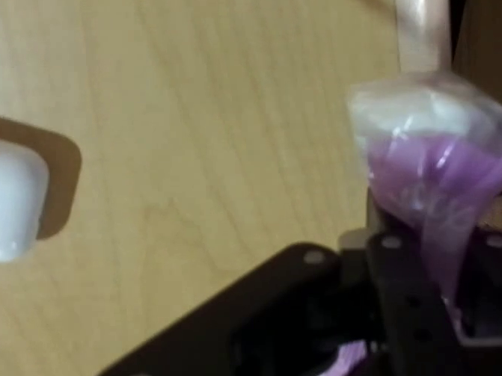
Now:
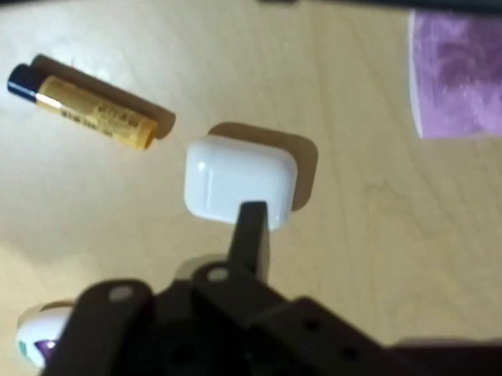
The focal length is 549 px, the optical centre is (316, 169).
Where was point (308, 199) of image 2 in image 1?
[65, 222]
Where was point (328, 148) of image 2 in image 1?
[96, 153]
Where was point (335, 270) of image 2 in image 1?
[99, 320]
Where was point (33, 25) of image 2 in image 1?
out of view
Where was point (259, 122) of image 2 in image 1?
out of view
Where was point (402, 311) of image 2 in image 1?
hidden
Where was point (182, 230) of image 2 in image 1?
out of view
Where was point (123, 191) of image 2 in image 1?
out of view
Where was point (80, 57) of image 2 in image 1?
out of view
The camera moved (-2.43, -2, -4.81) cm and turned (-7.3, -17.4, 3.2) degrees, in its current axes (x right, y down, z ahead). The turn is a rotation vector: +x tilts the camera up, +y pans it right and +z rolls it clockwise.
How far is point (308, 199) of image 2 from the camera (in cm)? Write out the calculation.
In image 1: (65, 222)
Lens distortion: small
Corrected for the turn = (65, 222) rotated by (7.3, 17.4, -3.2) degrees = (249, 158)
Parallax in x = 249 - 308 = -59 px
Pixels from centre = 249 - 316 = -67 px
Depth = (focal length × move right - pixels from centre × move ahead) / parallax = (549 × (-2.43) - (-67) × (-4.81)) / (-59) = (-1334.07 - 322.27) / (-59) = -1656.34 / (-59) = 28.1 cm
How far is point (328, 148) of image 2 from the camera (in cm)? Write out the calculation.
In image 1: (96, 153)
Lens distortion: small
Corrected for the turn = (96, 153) rotated by (7.3, 17.4, -3.2) degrees = (270, 93)
Parallax in x = 270 - 328 = -58 px
Pixels from centre = 270 - 316 = -46 px
Depth = (focal length × move right - pixels from centre × move ahead) / parallax = (549 × (-2.43) - (-46) × (-4.81)) / (-58) = (-1334.07 - 221.26) / (-58) = -1555.33 / (-58) = 26.8 cm
